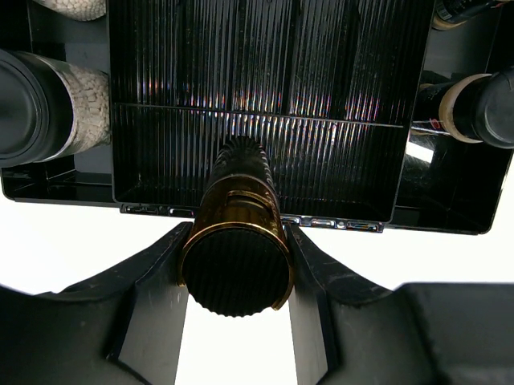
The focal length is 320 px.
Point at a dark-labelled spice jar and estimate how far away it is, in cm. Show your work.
Location: (54, 102)
Edges: (55, 60), (55, 157)
Size in pixels = 157 - 60 = 97 px
Actual size ≈ 5.7 cm
Distance from the camera = focal length * actual size / size in pixels = 320 * 5.7 / 97 = 18.8 cm
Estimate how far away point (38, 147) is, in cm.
17.3
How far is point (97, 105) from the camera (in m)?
0.219
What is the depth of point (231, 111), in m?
0.253
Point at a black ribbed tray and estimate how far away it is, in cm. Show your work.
Location: (313, 78)
Edges: (113, 110), (411, 110)
Size in pixels = 411 - 113 = 298 px
Actual size ≈ 21.7 cm
Distance from the camera = focal length * actual size / size in pixels = 320 * 21.7 / 298 = 23.3 cm
